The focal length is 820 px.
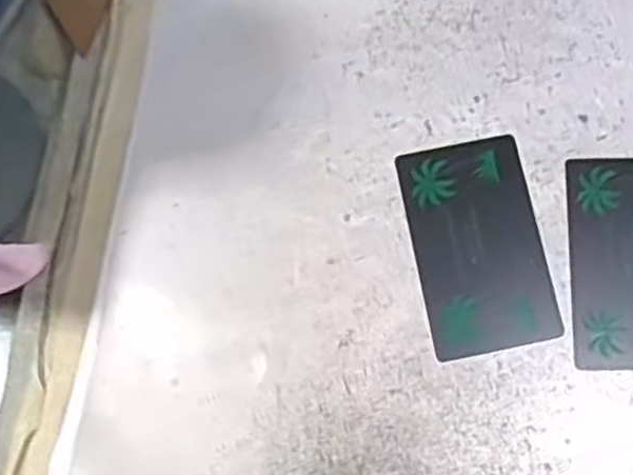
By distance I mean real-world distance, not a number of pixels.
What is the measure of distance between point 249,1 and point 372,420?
18.9cm

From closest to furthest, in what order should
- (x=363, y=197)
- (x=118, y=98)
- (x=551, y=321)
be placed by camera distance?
(x=551, y=321)
(x=363, y=197)
(x=118, y=98)

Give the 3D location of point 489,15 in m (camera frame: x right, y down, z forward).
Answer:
(0.074, -0.095, 0.350)

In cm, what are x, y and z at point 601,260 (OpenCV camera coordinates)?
(11.0, 0.8, 30.2)

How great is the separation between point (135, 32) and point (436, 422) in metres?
0.209

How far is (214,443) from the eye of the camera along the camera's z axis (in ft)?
0.993

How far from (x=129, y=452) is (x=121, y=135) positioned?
5.06 inches

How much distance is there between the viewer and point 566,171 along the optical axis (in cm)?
31.9

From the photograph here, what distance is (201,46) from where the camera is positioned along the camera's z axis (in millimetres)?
367

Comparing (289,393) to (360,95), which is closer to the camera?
(289,393)

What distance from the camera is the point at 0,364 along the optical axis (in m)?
0.332

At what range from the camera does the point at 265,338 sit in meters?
0.315

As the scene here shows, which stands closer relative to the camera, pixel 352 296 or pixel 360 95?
pixel 352 296

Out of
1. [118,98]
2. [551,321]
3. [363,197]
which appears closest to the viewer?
[551,321]

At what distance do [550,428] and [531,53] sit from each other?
0.519 feet

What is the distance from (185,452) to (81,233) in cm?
9.8

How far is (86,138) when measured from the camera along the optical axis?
0.360 m

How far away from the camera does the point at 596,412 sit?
0.283 metres

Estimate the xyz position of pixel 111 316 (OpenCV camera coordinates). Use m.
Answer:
(-0.076, 0.031, 0.330)

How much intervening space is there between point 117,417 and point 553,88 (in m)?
0.213

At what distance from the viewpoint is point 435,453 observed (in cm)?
28.8

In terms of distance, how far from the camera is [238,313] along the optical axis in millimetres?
321

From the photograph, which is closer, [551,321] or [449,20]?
[551,321]
